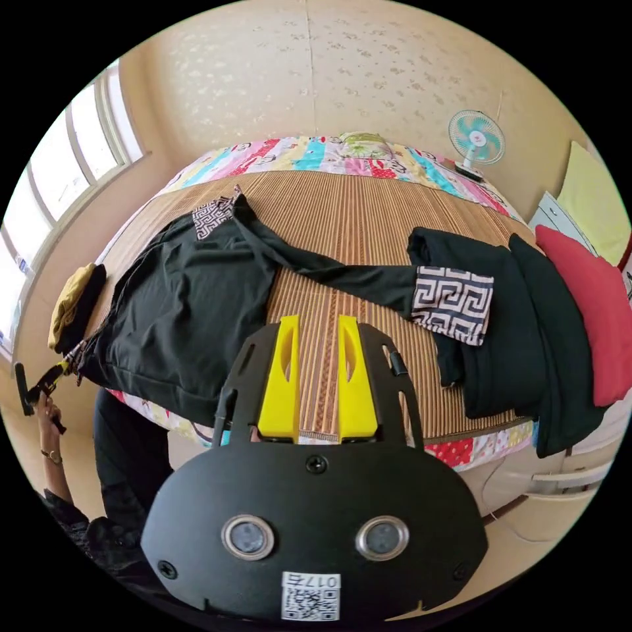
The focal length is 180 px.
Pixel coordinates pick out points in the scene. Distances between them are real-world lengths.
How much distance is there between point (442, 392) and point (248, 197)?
2.676 ft

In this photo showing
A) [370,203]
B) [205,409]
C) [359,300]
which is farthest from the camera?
[370,203]

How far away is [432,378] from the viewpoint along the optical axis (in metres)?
0.28

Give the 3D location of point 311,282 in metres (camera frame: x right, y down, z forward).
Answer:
(-0.012, -0.084, 0.386)

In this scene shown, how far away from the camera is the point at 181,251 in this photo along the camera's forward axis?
42.2 cm

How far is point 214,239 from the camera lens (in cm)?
43.7

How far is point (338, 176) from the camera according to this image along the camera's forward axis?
645mm

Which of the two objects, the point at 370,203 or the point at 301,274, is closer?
the point at 301,274

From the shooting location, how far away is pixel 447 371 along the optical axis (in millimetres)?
256

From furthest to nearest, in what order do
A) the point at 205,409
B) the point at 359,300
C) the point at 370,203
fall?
the point at 370,203
the point at 359,300
the point at 205,409

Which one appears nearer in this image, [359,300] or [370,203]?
[359,300]

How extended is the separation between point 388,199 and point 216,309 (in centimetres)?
65.3

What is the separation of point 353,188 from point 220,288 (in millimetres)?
604

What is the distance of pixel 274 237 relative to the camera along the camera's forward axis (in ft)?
1.29

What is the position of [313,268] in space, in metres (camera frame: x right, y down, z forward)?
(-0.006, -0.111, 0.372)

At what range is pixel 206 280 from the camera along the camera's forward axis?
36.1 cm

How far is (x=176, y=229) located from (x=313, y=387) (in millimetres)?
647

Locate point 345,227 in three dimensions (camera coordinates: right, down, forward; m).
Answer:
(0.082, -0.263, 0.469)

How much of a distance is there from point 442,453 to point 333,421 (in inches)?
8.23

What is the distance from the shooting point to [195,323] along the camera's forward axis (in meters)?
0.33

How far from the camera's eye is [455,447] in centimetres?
22.5

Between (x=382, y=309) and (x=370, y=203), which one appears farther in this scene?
(x=370, y=203)

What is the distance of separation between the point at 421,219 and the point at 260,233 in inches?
19.92
